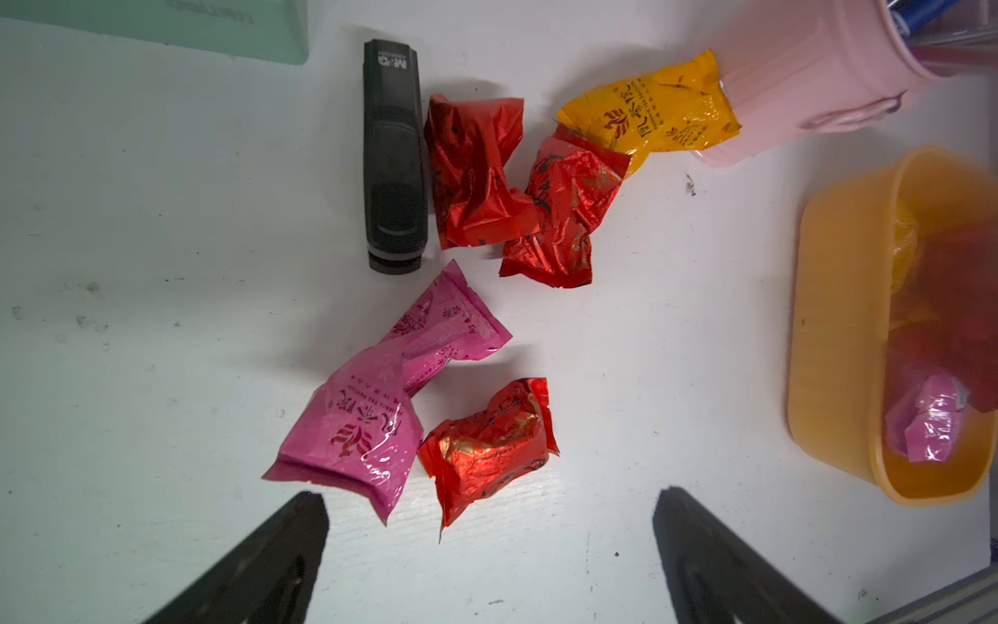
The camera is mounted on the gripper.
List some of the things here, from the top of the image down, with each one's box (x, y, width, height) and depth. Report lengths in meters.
1. pink plastic cup: [687, 0, 255, 166], 0.194 m
2. yellow candy packet: [557, 50, 184, 126], 0.207 m
3. red candy packet: [425, 95, 114, 154], 0.181 m
4. red candy packet: [500, 125, 131, 163], 0.197 m
5. orange plastic container: [788, 148, 210, 358], 0.271 m
6. pink candy packet: [262, 261, 249, 261], 0.141 m
7. red candy packet: [418, 378, 141, 152], 0.168 m

